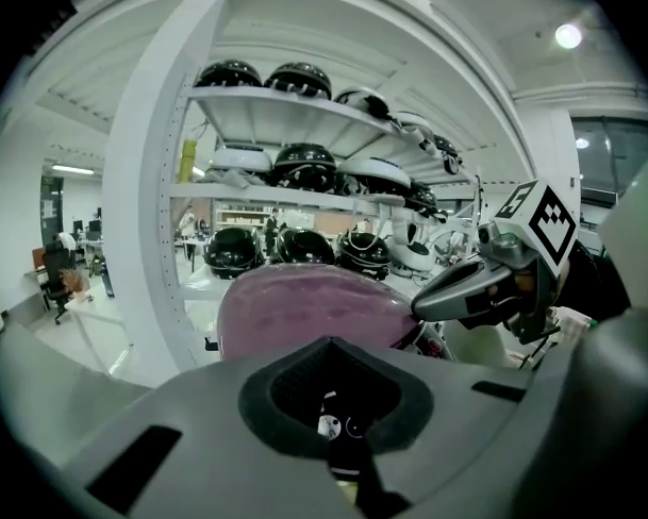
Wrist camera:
Along the optical axis, what's the offset from point x=192, y=161 to point x=186, y=329? Use centimetres. Answer in JSON. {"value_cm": 10.7}
Report the depth value at point x=428, y=311. Use centimetres. Answer in JSON. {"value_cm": 14.2}
Need depth of point x=385, y=367 from the camera. Use centimetres. Answer in JSON. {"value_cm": 6.2}
does point x=364, y=148 exceed 200 cm in distance from the camera
Answer in JSON. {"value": false}
What distance is point x=339, y=130 from the camera at? Use centimetres. Answer in JSON. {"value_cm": 73.6}
I'd like to know the distance between point x=339, y=130 and point x=192, y=161. Use centimetres. Answer in JSON. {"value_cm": 73.6}
How much distance lies between point x=428, y=311 and point x=364, y=148, point to point? Use centimetres. Answer in JSON. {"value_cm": 112.5}
depth of point x=452, y=199
Use centimetres. Answer in JSON. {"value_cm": 379.1}
